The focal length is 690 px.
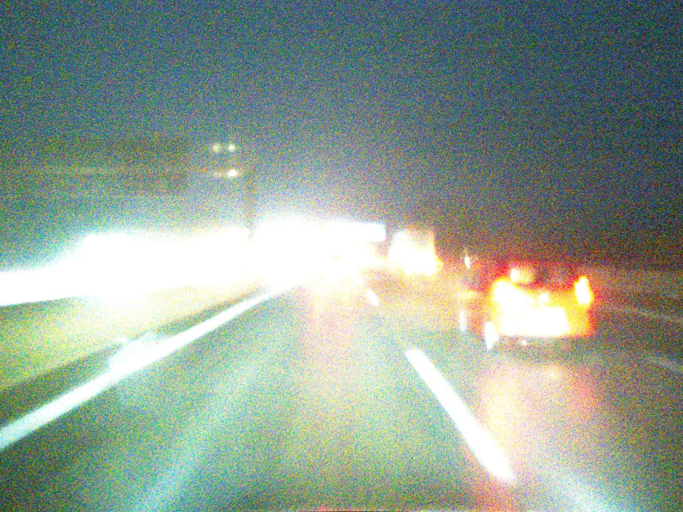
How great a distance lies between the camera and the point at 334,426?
20.6 feet

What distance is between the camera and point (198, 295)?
19286mm

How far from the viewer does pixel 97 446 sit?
221 inches

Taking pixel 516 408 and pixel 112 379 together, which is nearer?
pixel 516 408

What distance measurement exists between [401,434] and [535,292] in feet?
13.9

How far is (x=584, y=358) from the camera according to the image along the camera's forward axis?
933 cm

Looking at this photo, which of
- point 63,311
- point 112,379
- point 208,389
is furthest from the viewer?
point 63,311

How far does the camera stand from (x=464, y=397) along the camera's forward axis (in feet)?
24.0

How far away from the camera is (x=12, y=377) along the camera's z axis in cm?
785

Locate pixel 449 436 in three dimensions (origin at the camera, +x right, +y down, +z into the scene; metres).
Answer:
(0.93, 1.48, 5.93)

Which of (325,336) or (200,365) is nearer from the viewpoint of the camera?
(200,365)

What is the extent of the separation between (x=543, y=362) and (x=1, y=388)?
6.83 metres

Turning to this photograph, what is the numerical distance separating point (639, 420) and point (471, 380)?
8.11 feet

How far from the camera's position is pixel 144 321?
13.4 metres

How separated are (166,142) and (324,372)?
33.9m

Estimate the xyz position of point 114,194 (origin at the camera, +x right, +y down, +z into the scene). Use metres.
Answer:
(-13.37, -3.44, 40.64)

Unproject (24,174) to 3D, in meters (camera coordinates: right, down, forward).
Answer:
(-18.02, -4.44, 39.38)

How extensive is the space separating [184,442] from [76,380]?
3337mm

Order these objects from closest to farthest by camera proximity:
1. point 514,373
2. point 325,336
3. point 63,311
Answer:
point 514,373
point 63,311
point 325,336

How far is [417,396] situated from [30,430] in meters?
3.84

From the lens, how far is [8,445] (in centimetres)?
556

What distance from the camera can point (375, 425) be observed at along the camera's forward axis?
644cm

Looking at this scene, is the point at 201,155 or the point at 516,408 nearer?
the point at 516,408
